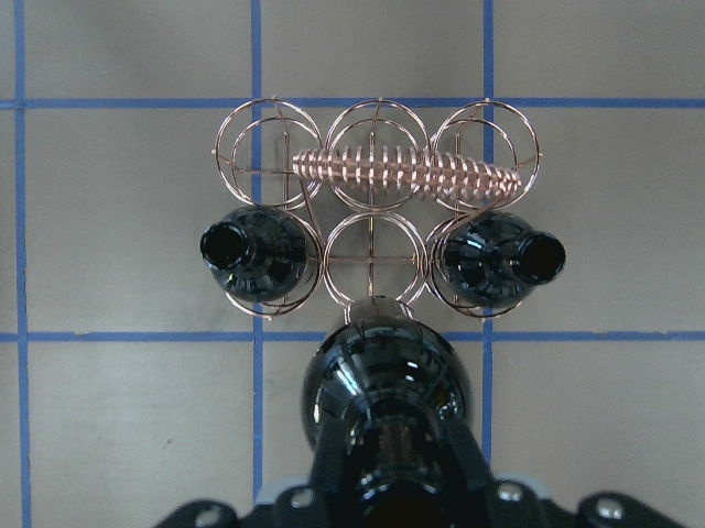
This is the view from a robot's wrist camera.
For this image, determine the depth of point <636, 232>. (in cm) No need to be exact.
53 cm

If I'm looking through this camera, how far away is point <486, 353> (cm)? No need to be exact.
53 cm

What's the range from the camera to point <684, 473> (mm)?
537 mm

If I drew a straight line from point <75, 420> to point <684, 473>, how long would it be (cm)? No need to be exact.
65 cm

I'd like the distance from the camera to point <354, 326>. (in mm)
223 mm

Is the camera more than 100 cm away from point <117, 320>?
No

